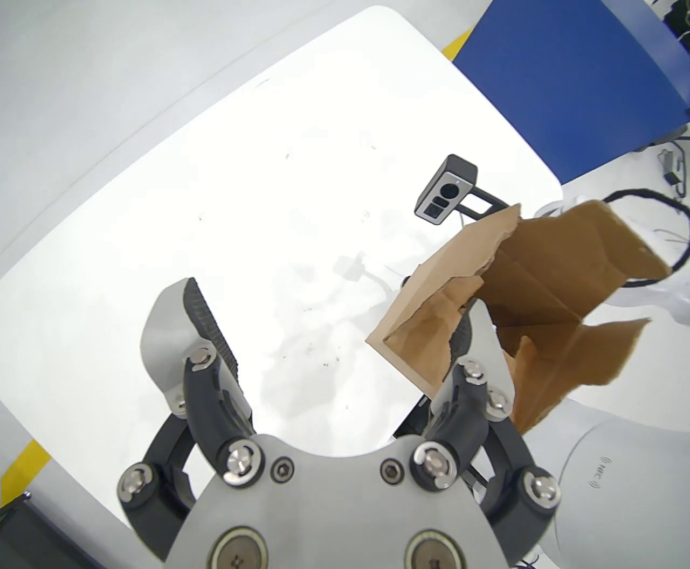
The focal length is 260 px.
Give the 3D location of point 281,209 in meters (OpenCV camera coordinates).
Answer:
(-0.089, -0.133, 0.418)

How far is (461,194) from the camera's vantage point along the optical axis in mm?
282

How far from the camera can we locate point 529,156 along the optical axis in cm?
53.7

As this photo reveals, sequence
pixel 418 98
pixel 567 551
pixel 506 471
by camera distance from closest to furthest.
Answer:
1. pixel 506 471
2. pixel 567 551
3. pixel 418 98

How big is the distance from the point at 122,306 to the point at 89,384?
4.36 inches

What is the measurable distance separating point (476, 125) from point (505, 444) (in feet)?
2.09

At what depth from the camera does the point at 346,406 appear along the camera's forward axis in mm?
396

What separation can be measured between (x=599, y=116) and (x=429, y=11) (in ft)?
4.69

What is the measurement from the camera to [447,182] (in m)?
0.28

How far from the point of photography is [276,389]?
377mm

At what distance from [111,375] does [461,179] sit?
1.636 ft

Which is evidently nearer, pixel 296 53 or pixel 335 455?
pixel 335 455

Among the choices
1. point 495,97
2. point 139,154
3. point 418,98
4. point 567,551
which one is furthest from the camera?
point 139,154

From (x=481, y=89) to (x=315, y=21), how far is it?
1019 mm

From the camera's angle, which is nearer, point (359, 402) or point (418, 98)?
point (359, 402)

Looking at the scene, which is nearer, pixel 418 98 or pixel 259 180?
pixel 259 180

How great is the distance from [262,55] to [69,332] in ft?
4.86

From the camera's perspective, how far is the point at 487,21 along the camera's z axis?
72.2cm

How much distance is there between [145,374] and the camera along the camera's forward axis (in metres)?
0.34

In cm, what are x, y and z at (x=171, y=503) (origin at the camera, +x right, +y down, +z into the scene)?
(-4.4, 5.6, 6.4)

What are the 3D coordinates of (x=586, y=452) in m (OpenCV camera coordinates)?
(0.310, 0.199, 0.290)

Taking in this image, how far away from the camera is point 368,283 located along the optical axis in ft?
1.43

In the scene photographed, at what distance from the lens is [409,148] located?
1.582ft
